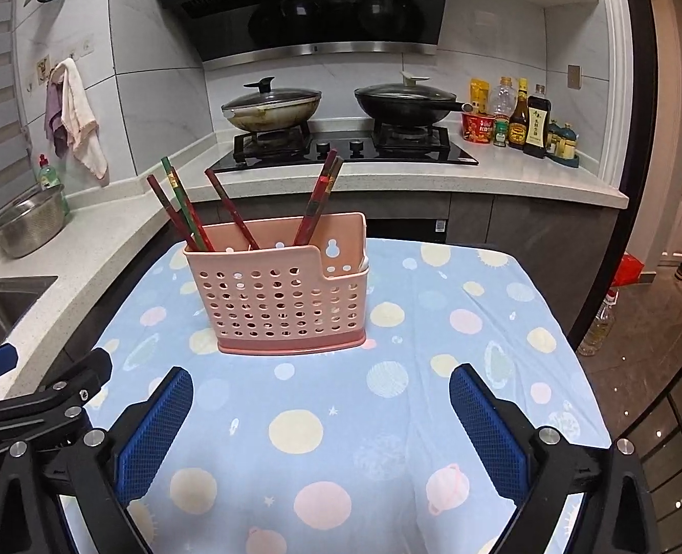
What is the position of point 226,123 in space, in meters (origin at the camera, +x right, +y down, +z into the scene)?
(-0.466, -0.642, 1.147)

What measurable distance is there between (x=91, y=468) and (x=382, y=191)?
2.430 ft

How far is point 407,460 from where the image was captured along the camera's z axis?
9.95 inches

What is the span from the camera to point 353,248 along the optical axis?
351 millimetres

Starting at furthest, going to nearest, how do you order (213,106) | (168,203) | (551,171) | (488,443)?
(213,106) > (551,171) > (168,203) > (488,443)

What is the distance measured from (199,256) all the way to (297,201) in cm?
48.9

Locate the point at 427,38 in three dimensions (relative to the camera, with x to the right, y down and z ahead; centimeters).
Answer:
(32.3, -84.6, 86.5)

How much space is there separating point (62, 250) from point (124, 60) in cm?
52.1

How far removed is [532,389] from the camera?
301 mm

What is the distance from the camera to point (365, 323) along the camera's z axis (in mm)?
401

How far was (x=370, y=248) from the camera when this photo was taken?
0.51 m

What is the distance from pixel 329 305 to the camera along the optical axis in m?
0.33

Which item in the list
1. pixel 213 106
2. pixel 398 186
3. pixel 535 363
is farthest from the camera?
pixel 213 106

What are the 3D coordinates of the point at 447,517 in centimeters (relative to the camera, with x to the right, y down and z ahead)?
(9.5, 20.4, 20.2)

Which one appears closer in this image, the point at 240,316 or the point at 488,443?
the point at 488,443

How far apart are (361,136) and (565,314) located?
3.218 feet

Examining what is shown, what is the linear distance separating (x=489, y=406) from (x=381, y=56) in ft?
4.15

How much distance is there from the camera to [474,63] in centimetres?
96.8

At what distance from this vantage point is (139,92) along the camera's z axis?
642 mm

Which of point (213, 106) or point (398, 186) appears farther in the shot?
point (213, 106)

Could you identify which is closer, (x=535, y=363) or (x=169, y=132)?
(x=535, y=363)

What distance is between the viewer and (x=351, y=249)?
0.35 m

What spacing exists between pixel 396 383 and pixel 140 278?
520mm
